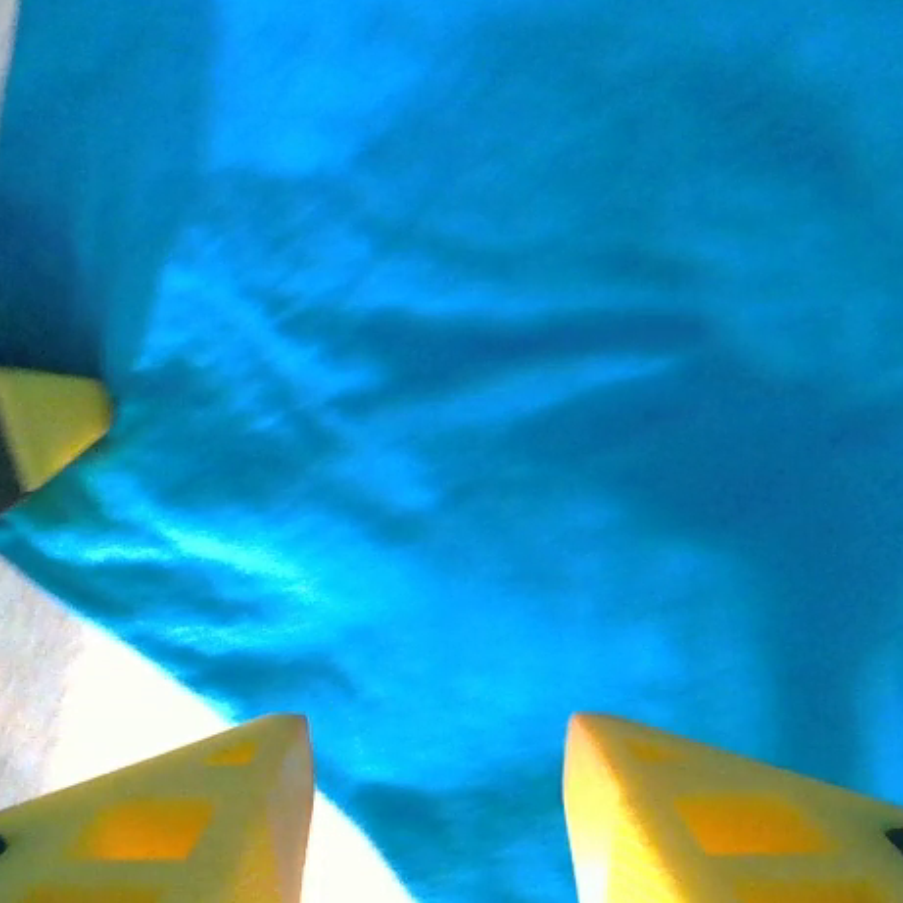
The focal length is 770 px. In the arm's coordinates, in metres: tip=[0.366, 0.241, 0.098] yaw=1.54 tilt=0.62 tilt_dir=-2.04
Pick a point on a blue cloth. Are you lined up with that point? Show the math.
Blue cloth: at (569, 351)
Going straight down, the gripper lands at: (653, 560)
Offset right in the image ~ -0.020 m
Offset up in the image ~ 0.043 m
Image right, in the arm's axes = (cos(yaw), sin(yaw)) = (cos(1.54), sin(1.54)) = (0.031, 1.000)
Image up, in the arm's axes = (-sin(yaw), cos(yaw)) = (-1.000, 0.031)
Move = offset right * image right + offset up * image up = -0.020 * (0.031, 1.000) + 0.043 * (-1.000, 0.031) = (-0.044, -0.019) m
Goal = tip + move = (0.366, 0.241) + (-0.044, -0.019) = (0.322, 0.222) m
Distance to move = sqrt((-0.044)**2 + (-0.019)**2) = 0.048 m
Lined up (within 0.02 m)? 0.048 >= 0.02, so no
